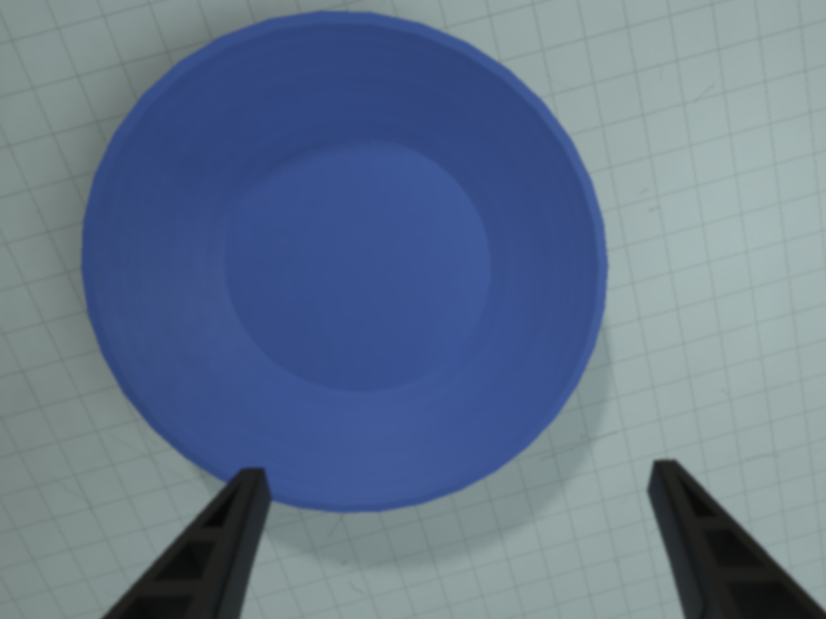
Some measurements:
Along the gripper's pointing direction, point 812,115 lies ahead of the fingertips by 118 millimeters.
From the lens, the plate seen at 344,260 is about 203 millimeters away.
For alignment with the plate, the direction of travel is left.
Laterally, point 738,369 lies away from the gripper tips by 101 millimeters right.
